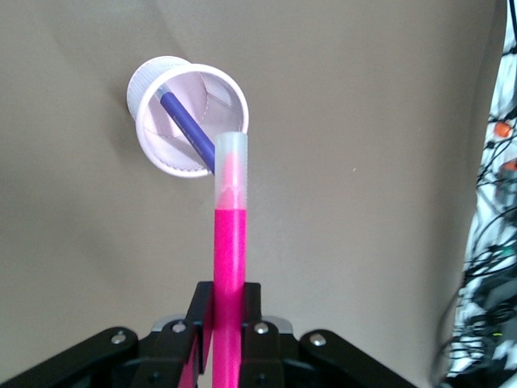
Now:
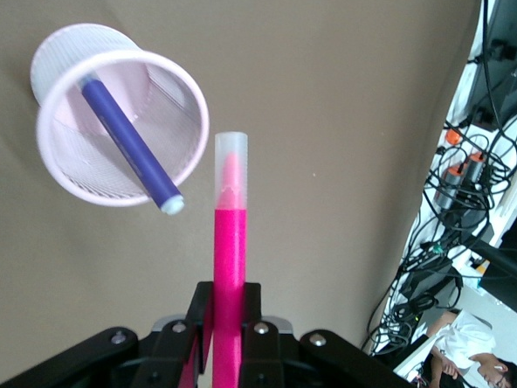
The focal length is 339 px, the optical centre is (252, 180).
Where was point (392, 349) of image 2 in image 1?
[474, 370]
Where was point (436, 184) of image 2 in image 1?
[492, 180]
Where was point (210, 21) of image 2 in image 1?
[249, 45]
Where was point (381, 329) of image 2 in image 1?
[455, 344]
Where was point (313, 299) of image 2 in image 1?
[369, 297]
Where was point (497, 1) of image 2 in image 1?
out of view
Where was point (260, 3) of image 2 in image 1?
[288, 26]
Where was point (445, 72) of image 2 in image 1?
[479, 66]
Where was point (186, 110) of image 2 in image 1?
[232, 107]
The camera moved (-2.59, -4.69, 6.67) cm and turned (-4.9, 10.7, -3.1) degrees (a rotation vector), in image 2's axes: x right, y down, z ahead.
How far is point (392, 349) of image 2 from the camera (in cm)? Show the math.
In image 1: (474, 370)
Lens distortion: small
With the camera's turn undone = (474, 370) rotated by (4.9, -10.7, 3.1) degrees = (378, 327)
Disparity in y = 327 - 349 = -22 px
Pixels from centre = 327 - 180 = 147 px
Depth = (focal length · move down - pixels from centre · move ahead) / disparity = (339 · (-4.69) - 147 · 6.67) / (-22) = (-1589.91 - 980.49) / (-22) = -2570.4 / (-22) = 116.8 cm
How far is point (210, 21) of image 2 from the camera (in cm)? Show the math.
In image 1: (249, 45)
Lens distortion: small
With the camera's turn undone = (249, 45) rotated by (4.9, -10.7, 3.1) degrees = (192, 6)
Disparity in x = 192 - 210 = -18 px
Pixels from centre = 192 - 252 = -60 px
Depth = (focal length · move right - pixels from centre · move ahead) / disparity = (339 · (-2.59) - (-60) · 6.67) / (-18) = (-878.01 - (-400.2)) / (-18) = -477.81 / (-18) = 26.5 cm
